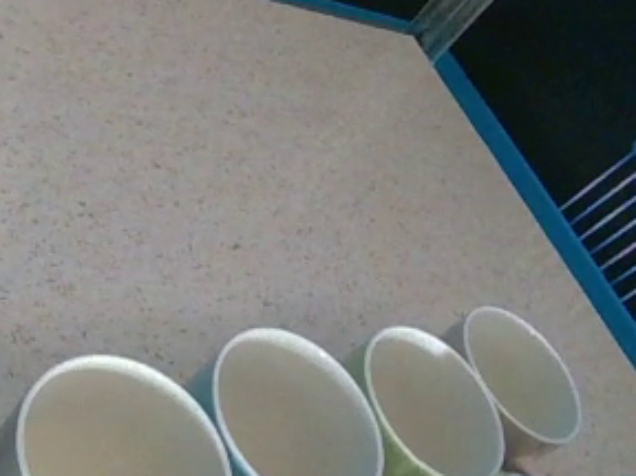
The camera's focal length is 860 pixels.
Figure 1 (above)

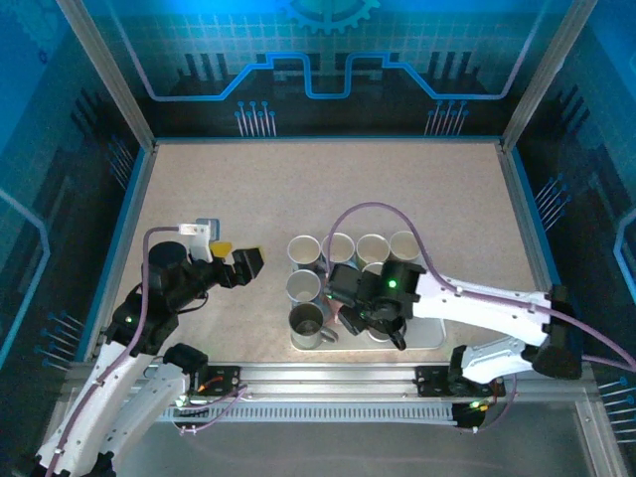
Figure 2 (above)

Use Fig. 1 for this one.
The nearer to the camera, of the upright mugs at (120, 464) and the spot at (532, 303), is the upright mugs at (120, 464).
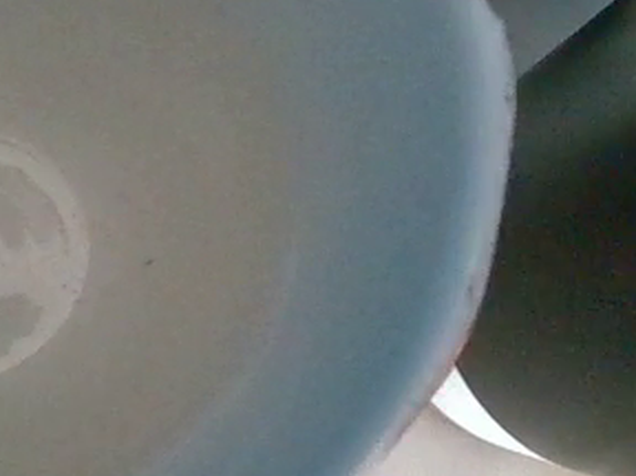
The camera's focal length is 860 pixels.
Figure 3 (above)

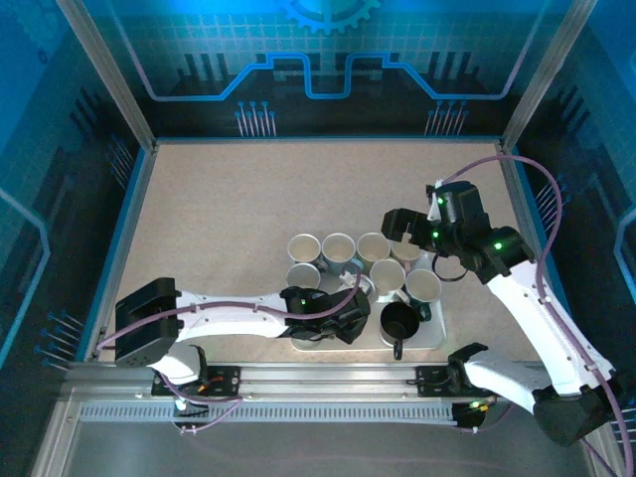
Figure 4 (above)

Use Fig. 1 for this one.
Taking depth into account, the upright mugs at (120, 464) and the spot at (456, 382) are 7 inches apart.
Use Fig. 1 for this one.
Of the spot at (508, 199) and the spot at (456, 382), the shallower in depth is the spot at (456, 382).
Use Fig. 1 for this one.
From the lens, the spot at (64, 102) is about 21 inches away.
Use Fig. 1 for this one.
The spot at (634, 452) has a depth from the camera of 28 inches.
